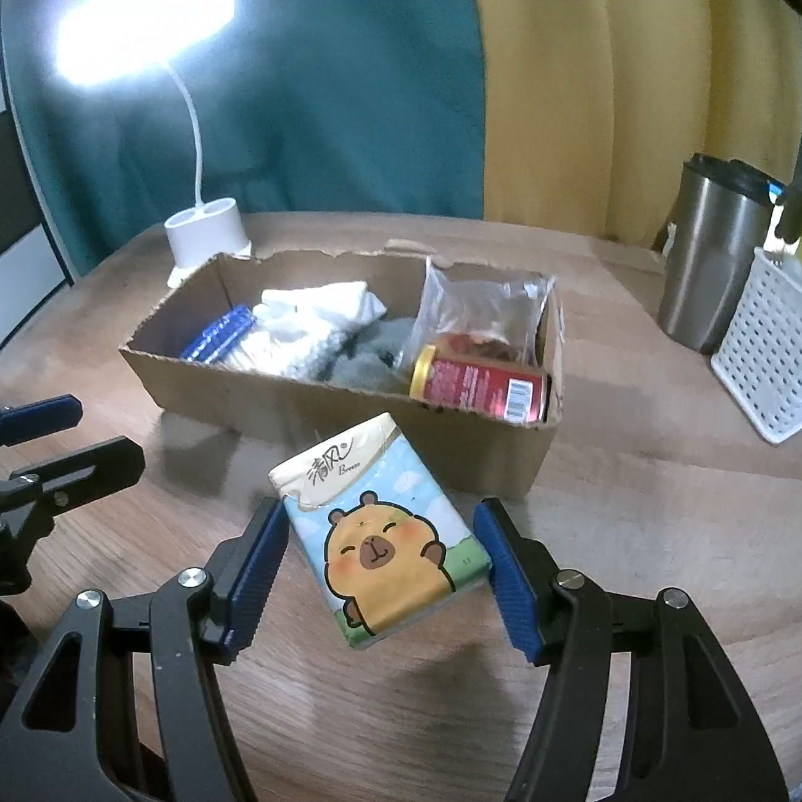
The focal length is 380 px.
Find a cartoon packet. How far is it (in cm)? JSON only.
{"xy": [390, 549], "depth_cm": 9.8}
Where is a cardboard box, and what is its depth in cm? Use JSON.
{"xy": [472, 452], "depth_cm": 16.1}
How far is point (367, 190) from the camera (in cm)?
45.6
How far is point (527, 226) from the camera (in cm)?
42.8
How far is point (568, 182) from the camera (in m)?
0.35
